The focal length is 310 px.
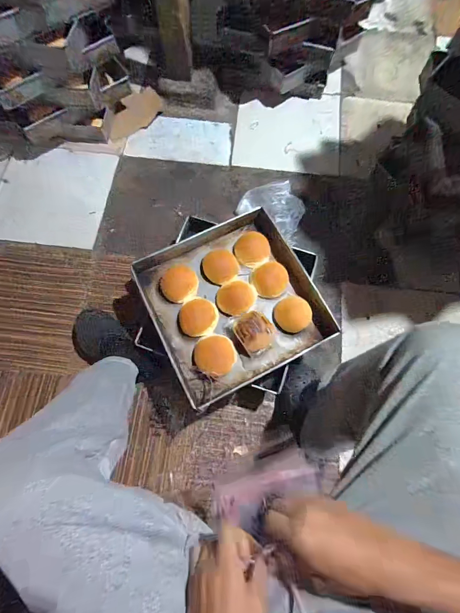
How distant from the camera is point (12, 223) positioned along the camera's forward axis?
1.200 metres

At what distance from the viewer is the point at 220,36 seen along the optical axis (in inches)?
46.00

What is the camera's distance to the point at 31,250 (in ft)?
3.450

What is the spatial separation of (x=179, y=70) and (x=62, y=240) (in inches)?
31.60

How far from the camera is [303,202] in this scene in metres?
1.054

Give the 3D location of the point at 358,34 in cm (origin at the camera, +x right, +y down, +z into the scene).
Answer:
(49.3, -104.4, 119.5)

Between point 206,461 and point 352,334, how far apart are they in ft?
1.860

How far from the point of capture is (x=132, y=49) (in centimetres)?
112.3

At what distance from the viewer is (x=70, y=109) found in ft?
3.778

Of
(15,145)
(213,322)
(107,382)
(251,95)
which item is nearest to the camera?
(107,382)

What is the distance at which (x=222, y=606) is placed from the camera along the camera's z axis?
331 millimetres

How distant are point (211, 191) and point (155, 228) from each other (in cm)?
27.2

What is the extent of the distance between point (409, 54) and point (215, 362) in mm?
1555

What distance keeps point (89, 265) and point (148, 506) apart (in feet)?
2.695

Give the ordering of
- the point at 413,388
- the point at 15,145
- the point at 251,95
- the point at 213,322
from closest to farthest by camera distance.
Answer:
the point at 413,388, the point at 213,322, the point at 15,145, the point at 251,95

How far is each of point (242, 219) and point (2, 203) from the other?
941 mm

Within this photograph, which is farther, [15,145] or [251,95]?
[251,95]

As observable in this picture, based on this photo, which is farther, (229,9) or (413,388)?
(229,9)

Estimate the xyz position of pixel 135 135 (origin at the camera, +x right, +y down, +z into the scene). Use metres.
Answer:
(-0.377, -0.681, 1.236)

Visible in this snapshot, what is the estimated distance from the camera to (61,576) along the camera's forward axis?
381mm

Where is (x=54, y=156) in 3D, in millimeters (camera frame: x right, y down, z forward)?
(-667, -571, 1181)

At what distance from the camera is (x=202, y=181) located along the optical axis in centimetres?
123.6

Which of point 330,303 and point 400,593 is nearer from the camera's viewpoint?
point 400,593
